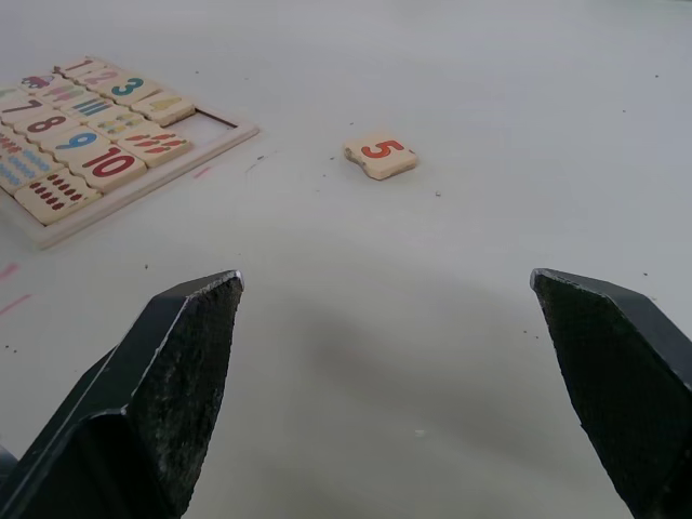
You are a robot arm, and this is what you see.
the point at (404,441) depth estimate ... 11 cm.
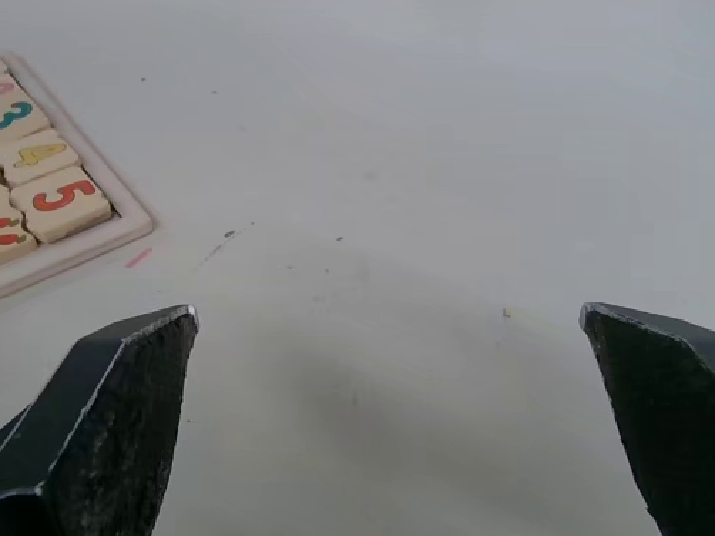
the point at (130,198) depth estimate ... 21 cm.
